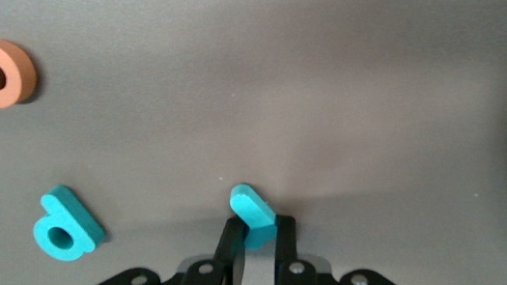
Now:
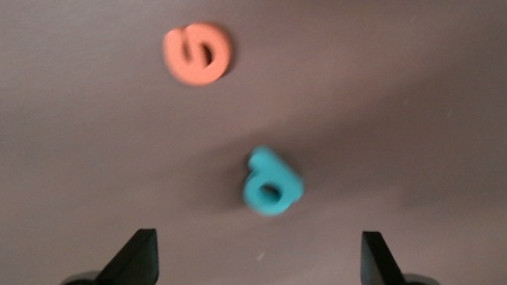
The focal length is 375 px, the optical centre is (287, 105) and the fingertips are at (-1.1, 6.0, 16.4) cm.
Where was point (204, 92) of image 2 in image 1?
out of view
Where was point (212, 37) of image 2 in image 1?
[7, 60]
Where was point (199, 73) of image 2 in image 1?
out of view
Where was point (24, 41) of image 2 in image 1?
out of view
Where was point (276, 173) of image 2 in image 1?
[68, 219]
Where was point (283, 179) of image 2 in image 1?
[75, 226]
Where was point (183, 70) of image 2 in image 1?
out of view
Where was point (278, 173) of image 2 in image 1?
[69, 219]
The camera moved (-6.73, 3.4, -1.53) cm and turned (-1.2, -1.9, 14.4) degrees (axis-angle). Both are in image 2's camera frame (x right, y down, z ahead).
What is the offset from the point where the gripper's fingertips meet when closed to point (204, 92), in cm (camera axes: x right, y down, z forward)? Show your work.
Same point in image 1: out of view, so can't triangulate
Depth ≈ 16.8 cm
Right of the camera = (x - centre x) × depth / focal length = (204 - 287) × 16.8 / 375 = -3.7 cm
Down from the camera = (y - centre y) × depth / focal length = (92 - 105) × 16.8 / 375 = -0.6 cm
From the fingertips = (right, down, depth) - fingertips = (-3.7, -0.6, 16.8) - (-1.1, 6.0, 16.4) = (-2.6, -6.6, 0.4) cm
Would the fingertips close on that exact spot? no
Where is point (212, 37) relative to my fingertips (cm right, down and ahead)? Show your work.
Same point in image 1: (7, 60)
Lens distortion: small
With the camera's turn undone = (7, 60) rotated by (1.2, 1.9, -14.4) degrees = (22, 121)
Parallax in x = 22 - 212 = -190 px
Pixels from centre = 22 - 287 = -265 px
Depth = (focal length × move right - pixels from centre × move ahead) / parallax = (375 × (-6.73) - (-265) × (-1.53)) / (-190) = (-2523.75 - 405.45) / (-190) = -2929.2 / (-190) = 15.4 cm
Right of the camera = (x - centre x) × depth / focal length = (212 - 287) × 15.4 / 375 = -3.1 cm
Down from the camera = (y - centre y) × depth / focal length = (37 - 105) × 15.4 / 375 = -2.8 cm
From the fingertips = (right, down, depth) - fingertips = (-3.1, -2.8, 15.4) - (-1.1, 6.0, 16.4) = (-2.0, -8.8, -1.0) cm
Would the fingertips close on that exact spot? no
